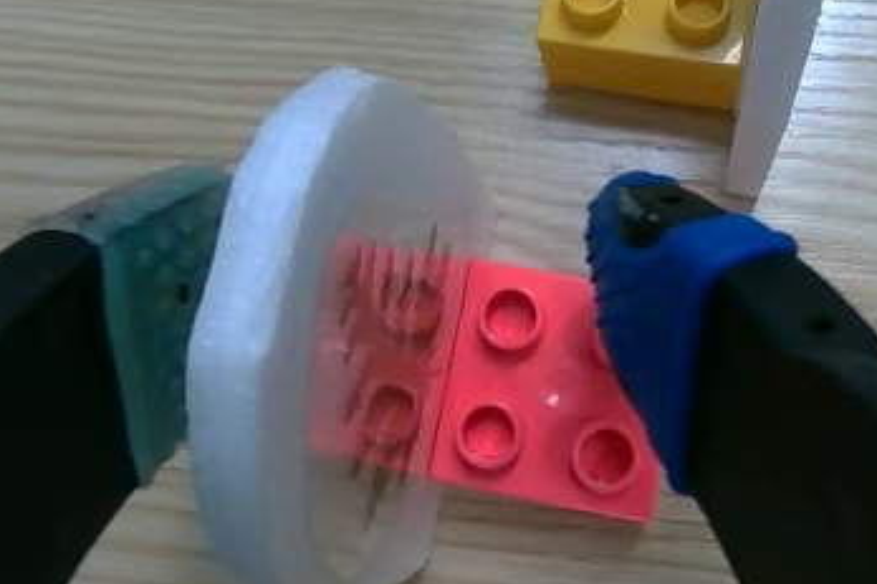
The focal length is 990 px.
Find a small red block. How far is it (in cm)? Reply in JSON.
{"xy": [539, 425], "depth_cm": 14.1}
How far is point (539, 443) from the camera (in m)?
0.14
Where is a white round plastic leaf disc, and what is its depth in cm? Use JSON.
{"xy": [342, 142], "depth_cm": 9.5}
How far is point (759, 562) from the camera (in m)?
0.08
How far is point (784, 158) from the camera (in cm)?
16.5
